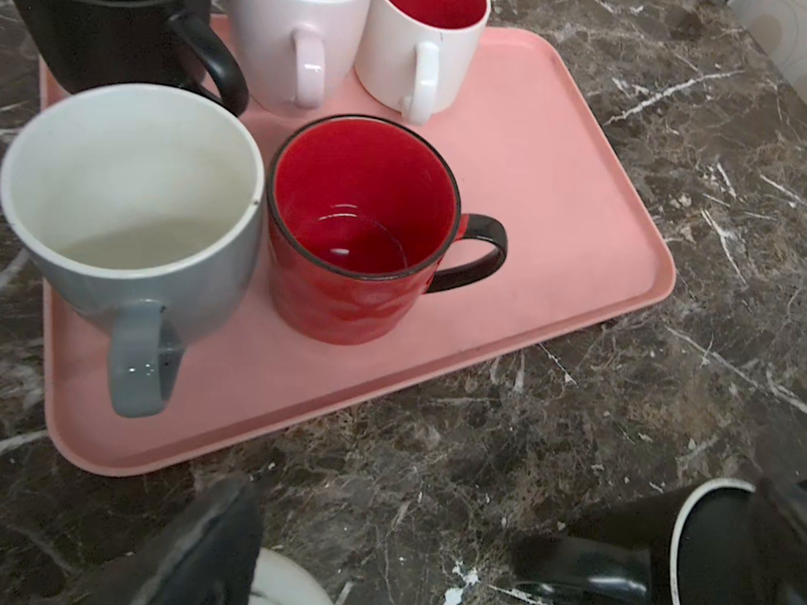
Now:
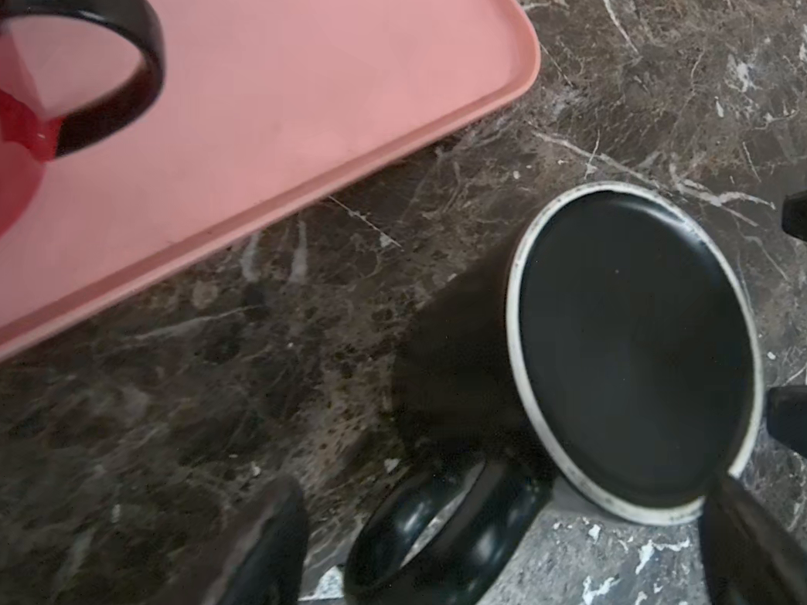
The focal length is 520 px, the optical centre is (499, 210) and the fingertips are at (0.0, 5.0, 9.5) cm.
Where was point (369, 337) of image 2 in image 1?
[554, 437]
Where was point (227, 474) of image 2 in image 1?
[473, 496]
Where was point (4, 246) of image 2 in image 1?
[388, 334]
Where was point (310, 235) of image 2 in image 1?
[526, 364]
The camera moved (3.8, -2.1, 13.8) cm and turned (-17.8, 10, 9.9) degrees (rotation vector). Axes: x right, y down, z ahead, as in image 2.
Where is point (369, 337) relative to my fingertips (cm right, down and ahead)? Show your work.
Match in image 1: (554, 437)
Lens distortion: small
With the camera's turn undone = (554, 437) rotated by (17.8, -10, -9.9) degrees = (484, 258)
Shift in x = 484 - 369 = 115 px
Pixels from centre = 484 - 499 = -15 px
Depth = (focal length * move right - pixels from centre * move ahead) / shift = (520 * 3.8 - (-15) * 13.8) / 115 = (1976 - (-207)) / 115 = 2183 / 115 = 19.0 cm
Right of the camera: about -4.8 cm
Down from the camera: about 4.3 cm
From the fingertips = (right, down, depth) - fingertips = (-4.8, 4.3, 19.0) - (0.0, 5.0, 9.5) = (-4.8, -0.7, 9.5) cm
Is that point where the fingertips would close? no
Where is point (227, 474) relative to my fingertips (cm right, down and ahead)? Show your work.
Match in image 1: (473, 496)
Lens distortion: small
With the camera's turn undone = (473, 496) rotated by (17.8, -10, -9.9) degrees = (420, 322)
Shift in x = 420 - 227 = 193 px
Pixels from centre = 420 - 499 = -79 px
Depth = (focal length * move right - pixels from centre * move ahead) / shift = (520 * 3.8 - (-79) * 13.8) / 193 = (1976 - (-1090.2)) / 193 = 3066.2 / 193 = 15.9 cm
Right of the camera: about -8.3 cm
Down from the camera: about 7.6 cm
From the fingertips = (right, down, depth) - fingertips = (-8.3, 7.6, 15.9) - (0.0, 5.0, 9.5) = (-8.3, 2.6, 6.4) cm
Is that point where the fingertips would close? no
